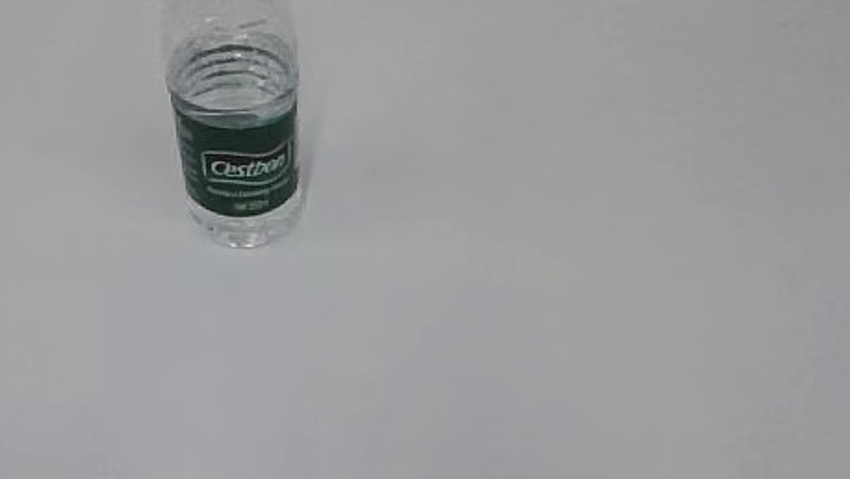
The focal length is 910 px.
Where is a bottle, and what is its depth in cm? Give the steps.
Location: (231, 51)
Endpoints: (170, 89), (296, 87)
Apparent size = sqrt((296 - 170)^2 + (89 - 87)^2) = 126 px
Real size: about 5.5 cm
Depth = focal length * real size / apparent size = 910 * 5.5 / 126 = 39.7 cm
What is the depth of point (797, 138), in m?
0.506
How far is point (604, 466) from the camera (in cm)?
38.2
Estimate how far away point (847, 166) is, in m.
0.492
